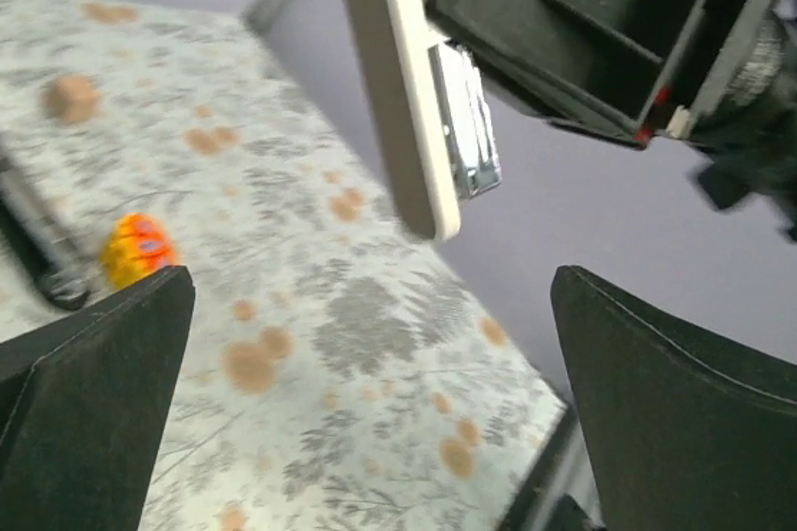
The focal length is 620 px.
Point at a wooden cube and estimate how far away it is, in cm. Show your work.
Pixel: (71, 101)
Edges: (46, 99), (98, 99)
Size in pixels = 98 - 46 = 52 px
Real size ≈ 4.3 cm
Depth = focal length * real size / size in pixels = 620 * 4.3 / 52 = 51.3 cm
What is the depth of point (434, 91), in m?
0.184
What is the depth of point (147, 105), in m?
0.636
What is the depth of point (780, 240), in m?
0.684
